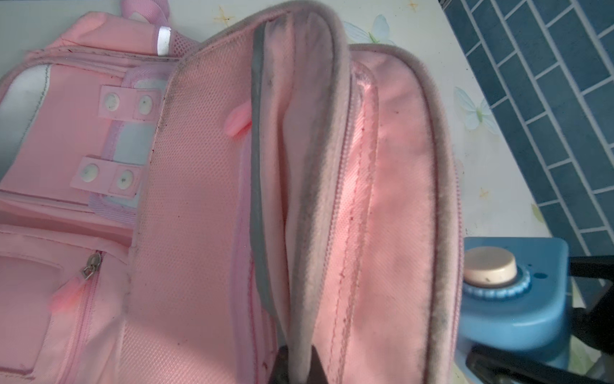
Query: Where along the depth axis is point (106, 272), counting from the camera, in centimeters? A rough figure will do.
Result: 18
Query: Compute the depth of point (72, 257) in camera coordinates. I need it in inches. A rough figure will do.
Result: 7
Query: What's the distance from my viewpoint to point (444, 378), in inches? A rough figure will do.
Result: 3
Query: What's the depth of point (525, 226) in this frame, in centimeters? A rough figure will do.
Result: 46
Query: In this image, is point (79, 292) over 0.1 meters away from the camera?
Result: yes
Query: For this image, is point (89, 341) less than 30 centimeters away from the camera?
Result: yes
